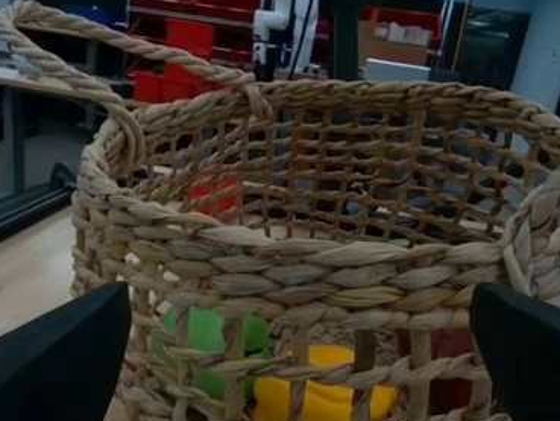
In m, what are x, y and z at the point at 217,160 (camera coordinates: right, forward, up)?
(-0.047, 0.369, 0.037)

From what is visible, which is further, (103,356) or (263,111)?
(263,111)

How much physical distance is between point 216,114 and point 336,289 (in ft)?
0.753

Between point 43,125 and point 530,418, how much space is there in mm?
5025

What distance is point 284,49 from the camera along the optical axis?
2.571m

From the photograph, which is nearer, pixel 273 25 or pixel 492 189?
pixel 492 189

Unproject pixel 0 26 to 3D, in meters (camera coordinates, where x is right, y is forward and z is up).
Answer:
(-0.166, 0.287, 0.109)

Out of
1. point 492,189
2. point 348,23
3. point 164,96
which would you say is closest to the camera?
point 492,189

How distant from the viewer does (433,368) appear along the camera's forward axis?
167mm

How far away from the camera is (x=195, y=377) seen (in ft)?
0.619

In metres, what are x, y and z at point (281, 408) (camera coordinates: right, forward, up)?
(0.000, 0.188, -0.076)

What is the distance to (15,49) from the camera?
0.279 meters

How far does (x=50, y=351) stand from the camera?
7.2 cm

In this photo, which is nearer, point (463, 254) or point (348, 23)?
point (463, 254)

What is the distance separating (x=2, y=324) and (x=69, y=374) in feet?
1.309

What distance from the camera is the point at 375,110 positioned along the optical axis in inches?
14.77

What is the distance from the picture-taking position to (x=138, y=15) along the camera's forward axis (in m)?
4.958

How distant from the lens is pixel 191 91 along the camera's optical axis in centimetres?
231.0

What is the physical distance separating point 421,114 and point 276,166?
4.55 inches

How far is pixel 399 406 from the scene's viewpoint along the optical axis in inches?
6.95

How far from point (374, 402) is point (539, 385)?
0.100m

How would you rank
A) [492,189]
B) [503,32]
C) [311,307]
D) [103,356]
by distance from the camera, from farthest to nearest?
[503,32], [492,189], [311,307], [103,356]

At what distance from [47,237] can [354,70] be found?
1.686 ft
